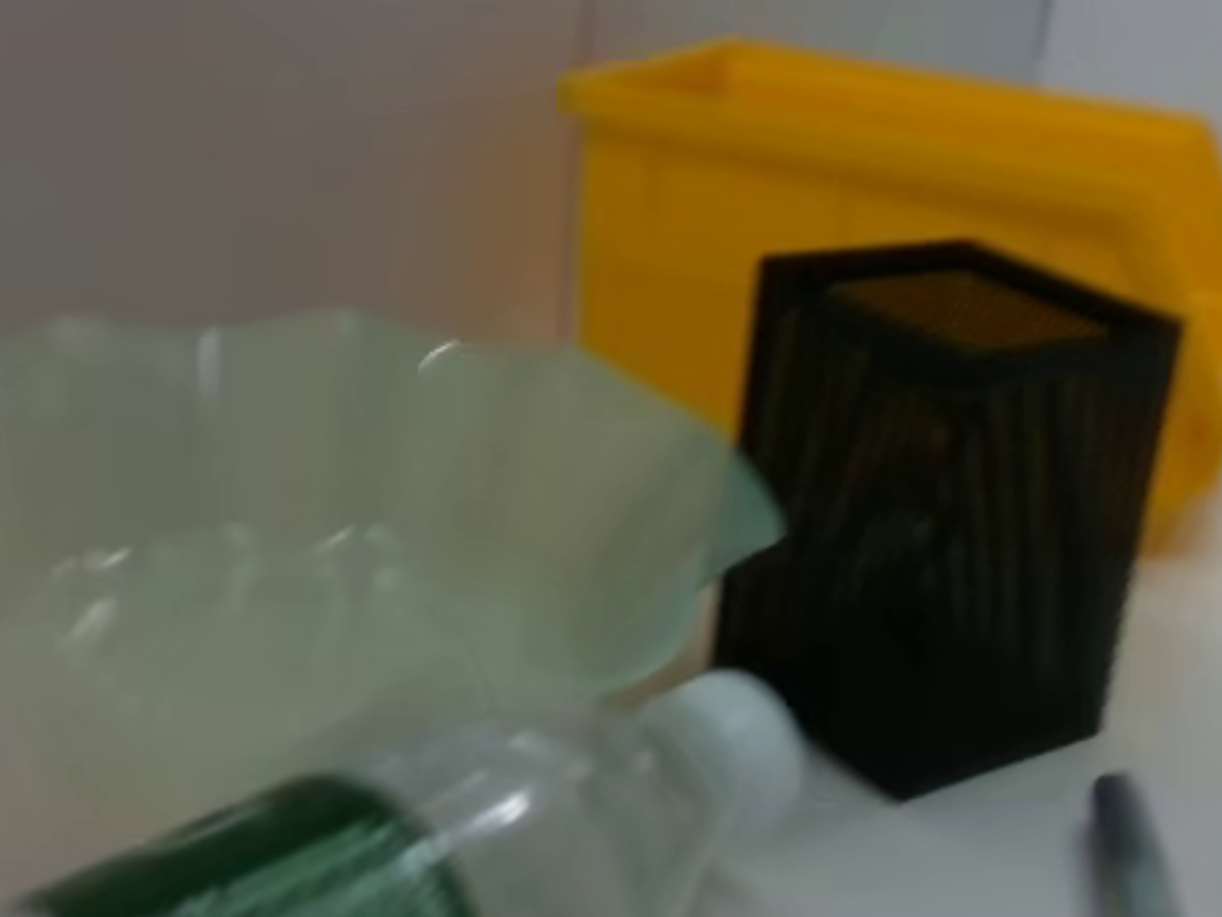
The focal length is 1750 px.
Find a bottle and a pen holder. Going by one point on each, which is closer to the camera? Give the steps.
Bottle: pixel (436, 909), depth: about 25.0 cm
Pen holder: pixel (955, 410), depth: about 35.9 cm
Compare the depths: 25.0 < 35.9
Answer: bottle
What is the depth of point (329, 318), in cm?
49.5
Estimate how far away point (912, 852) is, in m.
0.379
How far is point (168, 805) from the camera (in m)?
0.365
